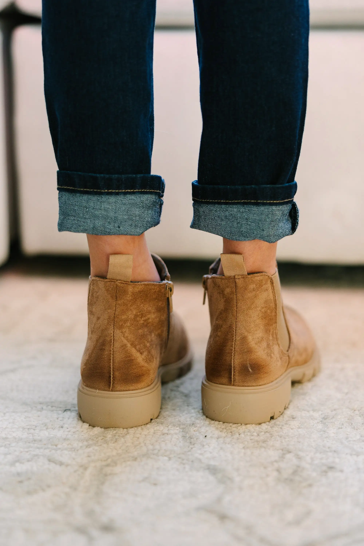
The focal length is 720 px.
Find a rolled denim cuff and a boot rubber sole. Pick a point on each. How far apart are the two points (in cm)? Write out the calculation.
Rolled denim cuff: at (246, 211), depth ≈ 64.2 cm
Boot rubber sole: at (254, 396), depth ≈ 67.8 cm
Difference in the image plane ≈ 17.2 cm
Depth difference = 67.8 − 64.2 = 3.6 cm
Distance = √(difference in the image plane² + depth difference²) = √(17.2² + 3.6²) = 17.6 cm
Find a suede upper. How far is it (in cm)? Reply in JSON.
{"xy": [130, 333], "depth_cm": 67.6}
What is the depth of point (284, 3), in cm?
60.0
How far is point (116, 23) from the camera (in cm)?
60.0
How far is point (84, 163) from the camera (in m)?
0.63
